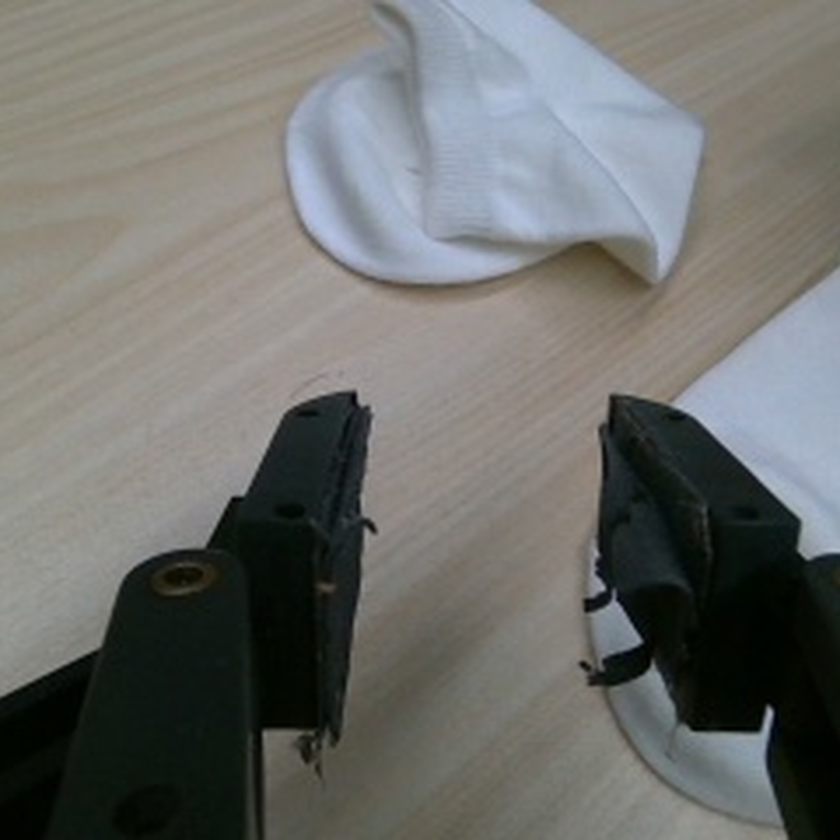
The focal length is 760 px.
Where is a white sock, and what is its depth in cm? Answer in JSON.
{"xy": [484, 148], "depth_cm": 17.4}
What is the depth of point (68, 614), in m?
0.125
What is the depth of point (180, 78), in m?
0.196
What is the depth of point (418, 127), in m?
0.176
